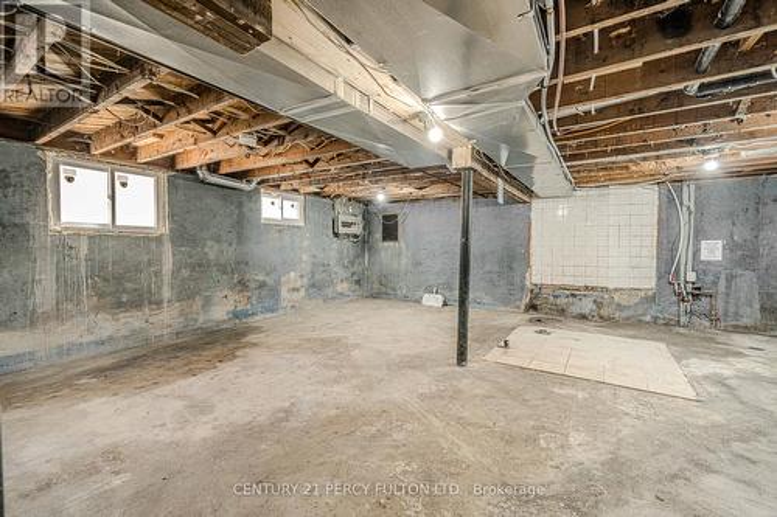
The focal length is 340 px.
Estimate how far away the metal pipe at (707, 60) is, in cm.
194.7
